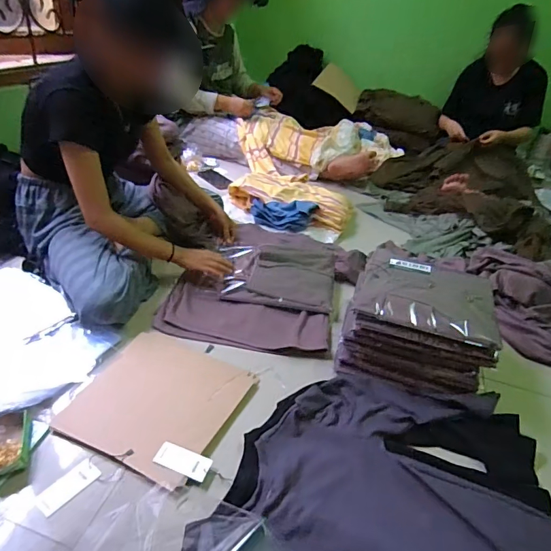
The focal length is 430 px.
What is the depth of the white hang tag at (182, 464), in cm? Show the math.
Edges: (158, 450), (208, 472)
Physical size ≈ 8.8 cm
Apparent size = sqrt((208 - 158)^2 + (472 - 450)^2) = 55 px
Depth = focal length * physical size / apparent size = 430 * 8.8 / 55 = 68.8 cm
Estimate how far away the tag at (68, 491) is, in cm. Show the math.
Edges: (39, 509), (95, 465)
Physical size ≈ 10.9 cm
Apparent size = sqrt((95 - 39)^2 + (509 - 465)^2) = 71 px
Depth = focal length * physical size / apparent size = 430 * 10.9 / 71 = 66.0 cm
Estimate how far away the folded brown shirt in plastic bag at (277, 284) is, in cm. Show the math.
Edges: (224, 279), (333, 294)
Physical size ≈ 29.5 cm
Apparent size = sqrt((333 - 224)^2 + (294 - 279)^2) = 110 px
Depth = focal length * physical size / apparent size = 430 * 29.5 / 110 = 115.3 cm
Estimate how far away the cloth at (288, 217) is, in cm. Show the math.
Edges: (250, 206), (317, 210)
Physical size ≈ 22.2 cm
Apparent size = sqrt((317 - 250)^2 + (210 - 206)^2) = 67 px
Depth = focal length * physical size / apparent size = 430 * 22.2 / 67 = 142.5 cm
